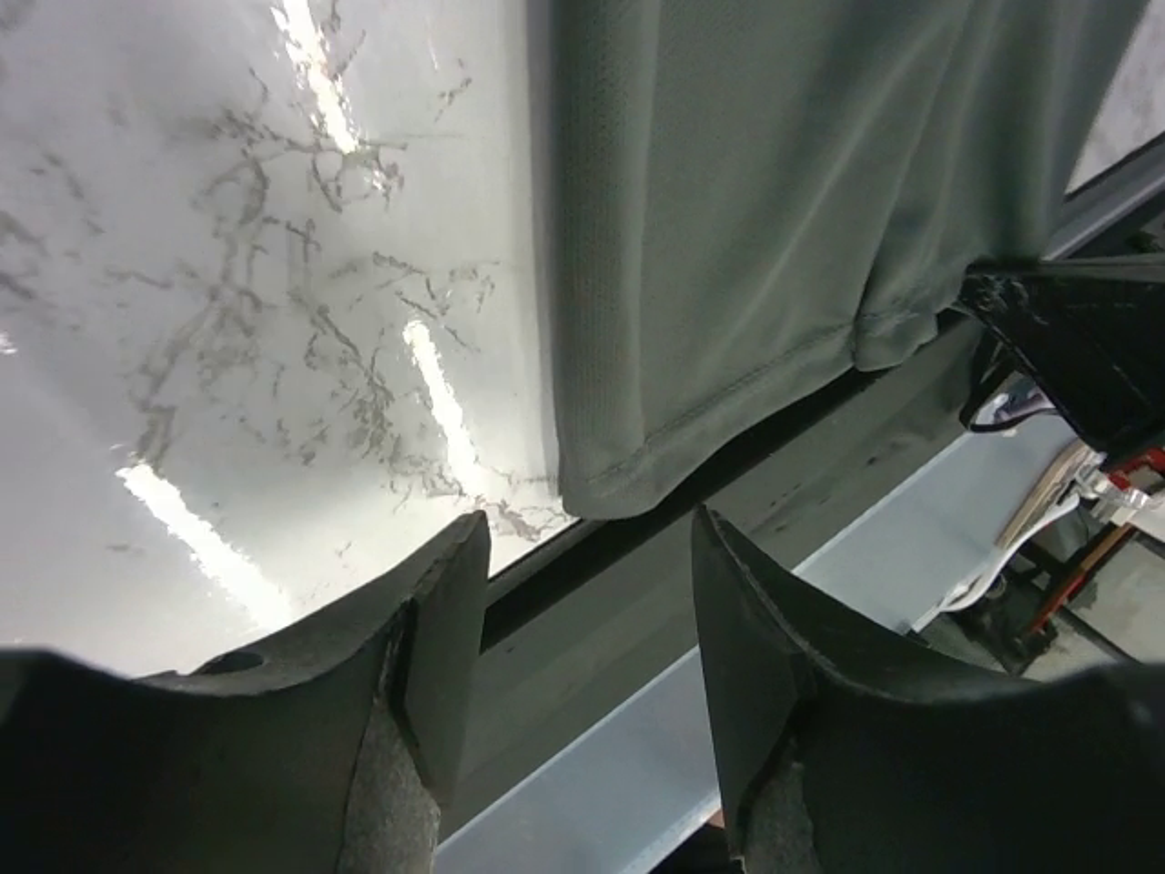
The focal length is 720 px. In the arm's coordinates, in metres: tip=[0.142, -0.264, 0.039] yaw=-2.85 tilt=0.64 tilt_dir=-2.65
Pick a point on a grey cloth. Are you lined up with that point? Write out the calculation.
Grey cloth: pixel (787, 173)
Going straight down, the gripper lands at: (493, 431)
Gap right in the picture ≈ 0.086 m
Gap up in the picture ≈ 0.043 m
Picture right, in the arm's axes = (cos(yaw), sin(yaw)) = (cos(-2.85), sin(-2.85)) = (-0.958, -0.287)
Picture up, in the arm's axes = (-sin(yaw), cos(yaw)) = (0.287, -0.958)
Move = gap right · picture right + gap up · picture up = 0.086 · (-0.958, -0.287) + 0.043 · (0.287, -0.958) = (-0.070, -0.066) m
Goal = tip + move = (0.142, -0.264) + (-0.070, -0.066) = (0.072, -0.330) m
Distance to move = √((-0.070)² + (-0.066)²) = 0.096 m
Lined up (within 0.02 m)? 0.096 ≥ 0.02, so no
